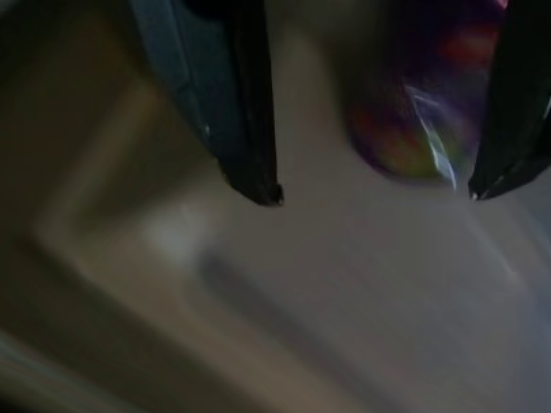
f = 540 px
**Estimate the true distance between the spot at [215, 94] and the spot at [508, 101]. Measure in cm. Number only.**
5

**Quick one: depth of the spot at [215, 94]? Measure in cm. Number only.**
8

**Can you tell how far the spot at [508, 101] is from the camera? Measure in cm. Number only.**
9

**Give the depth of the spot at [229, 165] relative to the camera. Measure in cm. Number only.**
9

**Estimate the camera's range to the spot at [218, 86]. Measure in cm. Number only.**
8

